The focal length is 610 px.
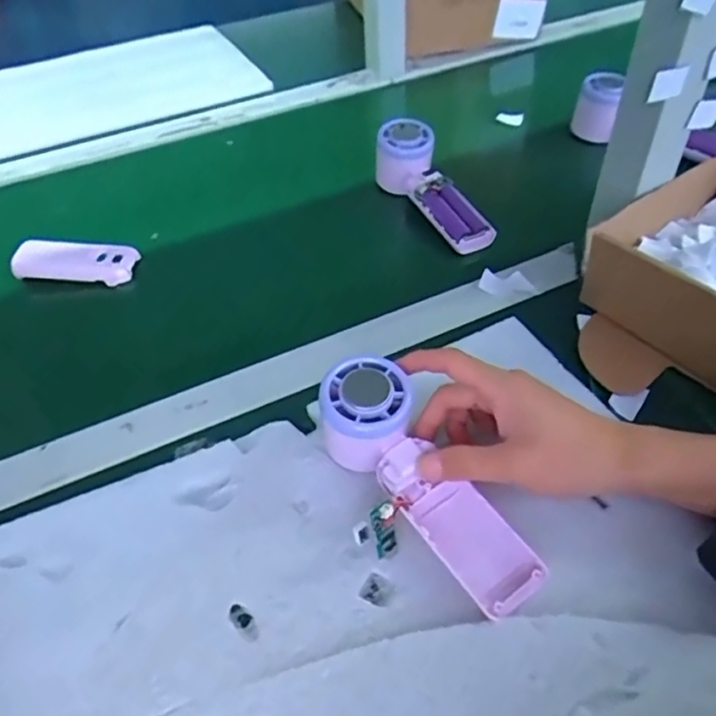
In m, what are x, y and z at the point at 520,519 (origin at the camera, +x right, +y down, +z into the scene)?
(0.093, 0.092, 0.350)

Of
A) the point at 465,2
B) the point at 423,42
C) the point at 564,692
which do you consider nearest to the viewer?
the point at 564,692

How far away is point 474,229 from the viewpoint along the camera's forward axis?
54.8 centimetres

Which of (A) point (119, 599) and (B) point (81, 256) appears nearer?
(A) point (119, 599)

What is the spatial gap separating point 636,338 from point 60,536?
16.56 inches

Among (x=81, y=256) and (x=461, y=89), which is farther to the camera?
(x=461, y=89)

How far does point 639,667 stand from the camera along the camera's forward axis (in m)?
0.299

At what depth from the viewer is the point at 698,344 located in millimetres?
427

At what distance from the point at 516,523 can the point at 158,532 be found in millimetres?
212

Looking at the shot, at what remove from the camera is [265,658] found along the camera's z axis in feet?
1.044

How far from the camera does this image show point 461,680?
30.2 cm

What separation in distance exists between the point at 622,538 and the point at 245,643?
0.219m

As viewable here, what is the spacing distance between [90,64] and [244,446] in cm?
68.8

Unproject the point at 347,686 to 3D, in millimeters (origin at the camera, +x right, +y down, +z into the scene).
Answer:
(-5, 164, 305)

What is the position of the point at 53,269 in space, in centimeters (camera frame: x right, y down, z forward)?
(-27.3, -8.0, 54.7)

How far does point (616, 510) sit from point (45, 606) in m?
0.329

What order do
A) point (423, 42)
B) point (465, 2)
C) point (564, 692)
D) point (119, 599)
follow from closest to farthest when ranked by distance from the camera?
point (564, 692)
point (119, 599)
point (465, 2)
point (423, 42)

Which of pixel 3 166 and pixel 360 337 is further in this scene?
pixel 3 166

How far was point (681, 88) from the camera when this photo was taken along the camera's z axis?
0.427m

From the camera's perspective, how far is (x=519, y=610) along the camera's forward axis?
0.320 metres

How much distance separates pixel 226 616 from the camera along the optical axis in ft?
1.101

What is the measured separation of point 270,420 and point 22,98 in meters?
0.687

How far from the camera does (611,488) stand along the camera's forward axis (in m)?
0.343
